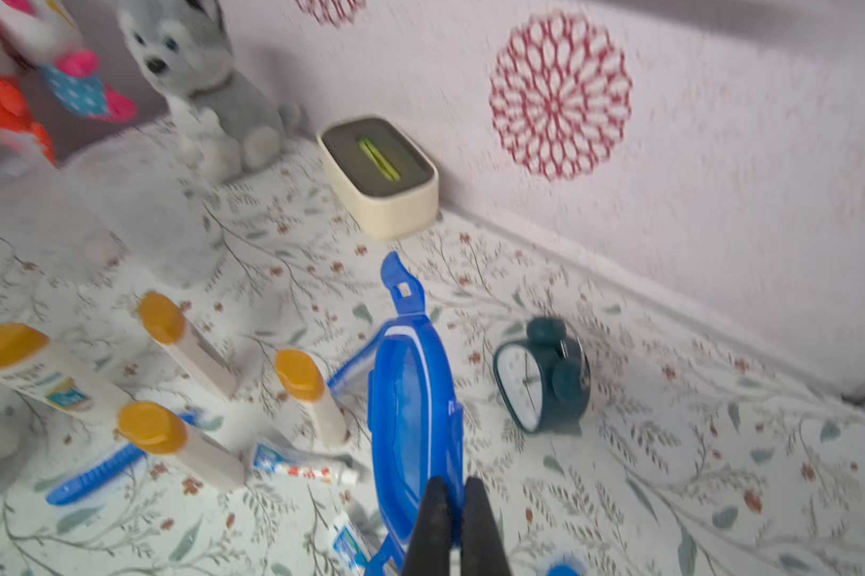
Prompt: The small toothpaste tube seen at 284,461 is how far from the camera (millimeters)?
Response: 330 millimeters.

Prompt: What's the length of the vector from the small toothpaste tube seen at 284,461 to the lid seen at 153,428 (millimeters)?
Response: 127 millimeters.

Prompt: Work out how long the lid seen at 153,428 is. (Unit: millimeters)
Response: 44 millimeters.

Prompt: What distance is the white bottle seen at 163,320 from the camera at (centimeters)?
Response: 27 centimeters.

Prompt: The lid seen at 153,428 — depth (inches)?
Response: 9 inches.

